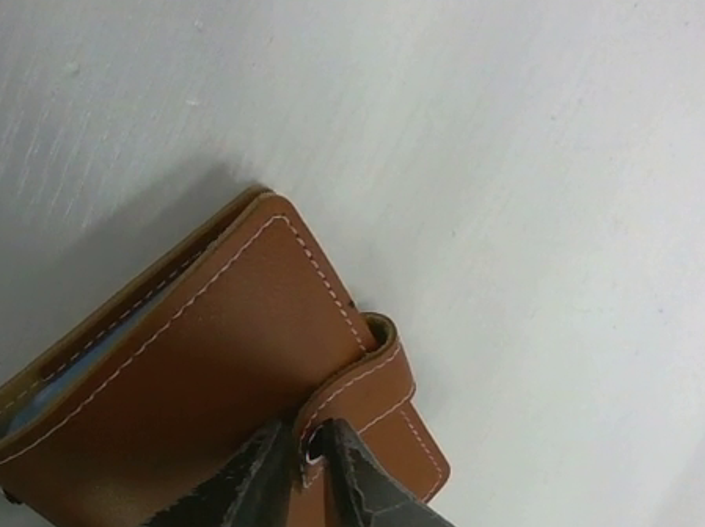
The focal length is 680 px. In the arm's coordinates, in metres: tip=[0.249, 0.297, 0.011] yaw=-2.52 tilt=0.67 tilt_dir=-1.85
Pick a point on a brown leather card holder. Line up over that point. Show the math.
Brown leather card holder: pixel (186, 369)
Spot straight below the gripper: (290, 431)
Offset right in the image ~ -0.023 m
Offset up in the image ~ 0.023 m
Image right, in the arm's axes = (cos(yaw), sin(yaw)) = (cos(-2.52), sin(-2.52)) = (-0.813, -0.582)
Image up, in the arm's axes = (-sin(yaw), cos(yaw)) = (0.582, -0.813)
Move = offset right * image right + offset up * image up = -0.023 * (-0.813, -0.582) + 0.023 * (0.582, -0.813) = (0.032, -0.005) m
Target = tip + move = (0.249, 0.297) + (0.032, -0.005) = (0.281, 0.292) m
Distance to move = sqrt(0.032**2 + (-0.005)**2) = 0.032 m
Lined up already (within 0.02 m)? 0.032 >= 0.02, so no
